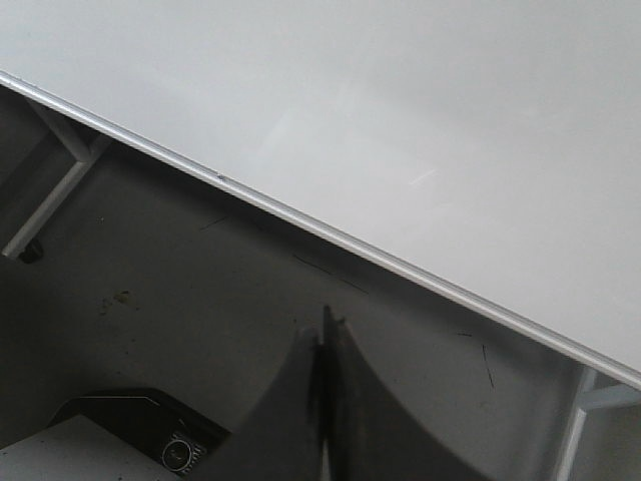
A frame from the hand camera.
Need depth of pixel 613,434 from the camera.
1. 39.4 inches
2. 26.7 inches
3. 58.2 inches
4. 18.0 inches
1
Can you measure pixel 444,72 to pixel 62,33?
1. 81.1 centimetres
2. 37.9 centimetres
2
